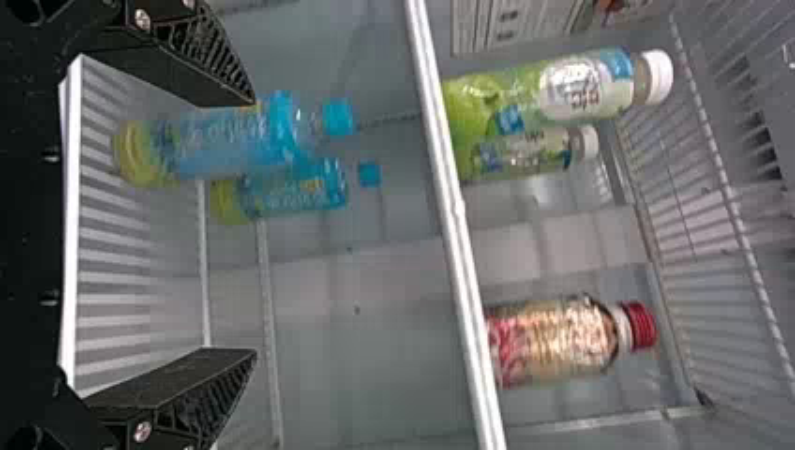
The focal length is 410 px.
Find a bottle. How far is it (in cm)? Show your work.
Location: (210, 145)
Edge pixels: (118, 162), (351, 115)
Apparent span = sqrt((351 - 118)^2 + (162 - 115)^2) = 238 px
Actual span ≈ 20.7 cm
Distance from the camera = focal length * actual span / apparent span = 410 * 20.7 / 238 = 35.7 cm
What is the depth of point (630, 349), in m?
0.306
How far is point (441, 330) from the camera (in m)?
0.591
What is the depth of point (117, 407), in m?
0.113
